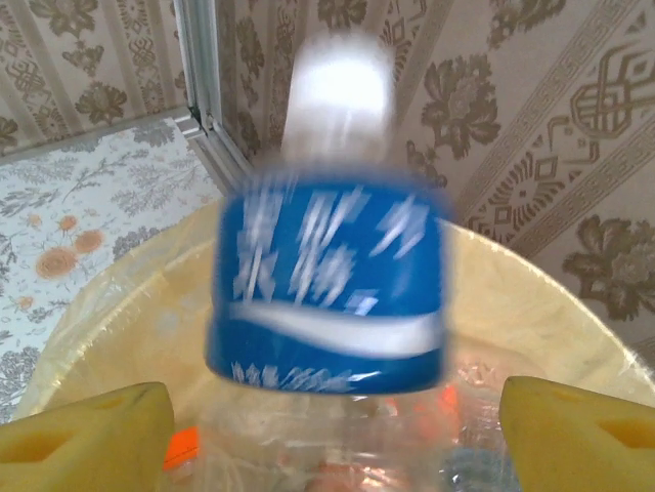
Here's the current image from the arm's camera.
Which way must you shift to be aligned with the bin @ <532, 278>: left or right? right
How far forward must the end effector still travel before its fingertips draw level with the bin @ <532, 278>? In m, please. 0.102 metres
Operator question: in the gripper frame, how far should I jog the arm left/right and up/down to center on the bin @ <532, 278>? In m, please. 0.100 metres right and 0.027 metres down
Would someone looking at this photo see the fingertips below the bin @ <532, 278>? yes
